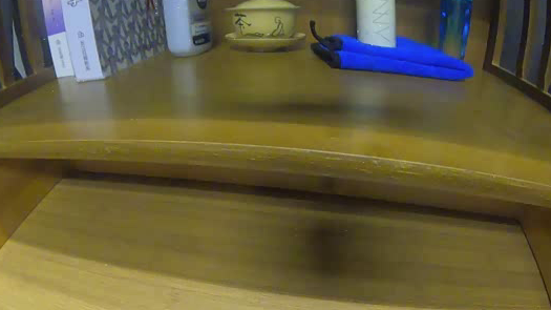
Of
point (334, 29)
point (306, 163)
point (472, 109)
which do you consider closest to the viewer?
point (306, 163)

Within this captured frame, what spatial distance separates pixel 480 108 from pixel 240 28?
9.56 inches

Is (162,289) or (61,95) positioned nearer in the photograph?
(162,289)

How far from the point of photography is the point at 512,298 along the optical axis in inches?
7.18

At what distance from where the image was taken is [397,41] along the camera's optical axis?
384 mm

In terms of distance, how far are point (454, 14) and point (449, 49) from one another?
52 mm

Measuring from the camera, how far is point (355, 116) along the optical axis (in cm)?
18.4

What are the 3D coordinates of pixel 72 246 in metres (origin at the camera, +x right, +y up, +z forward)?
(-0.163, -0.076, 0.232)

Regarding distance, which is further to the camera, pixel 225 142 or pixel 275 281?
pixel 275 281

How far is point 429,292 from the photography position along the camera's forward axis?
0.634ft

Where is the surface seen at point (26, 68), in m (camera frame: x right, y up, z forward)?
(-0.255, 0.126, 0.288)

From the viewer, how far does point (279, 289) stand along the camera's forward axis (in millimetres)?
198

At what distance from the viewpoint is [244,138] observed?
0.157 m

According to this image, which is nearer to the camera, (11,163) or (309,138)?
(309,138)

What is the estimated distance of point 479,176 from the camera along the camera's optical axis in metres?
0.134

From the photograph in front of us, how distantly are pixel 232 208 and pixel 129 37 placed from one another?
233mm

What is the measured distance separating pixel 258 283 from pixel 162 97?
0.154m

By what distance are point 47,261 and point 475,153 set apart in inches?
11.85

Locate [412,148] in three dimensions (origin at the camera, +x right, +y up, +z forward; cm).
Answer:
(6.3, 0.6, 15.1)

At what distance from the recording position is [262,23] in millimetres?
329

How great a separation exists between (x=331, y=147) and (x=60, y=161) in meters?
0.304

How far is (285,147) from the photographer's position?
148 millimetres

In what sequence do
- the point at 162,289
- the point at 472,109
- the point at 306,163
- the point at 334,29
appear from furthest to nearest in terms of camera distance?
the point at 334,29 > the point at 472,109 > the point at 162,289 > the point at 306,163
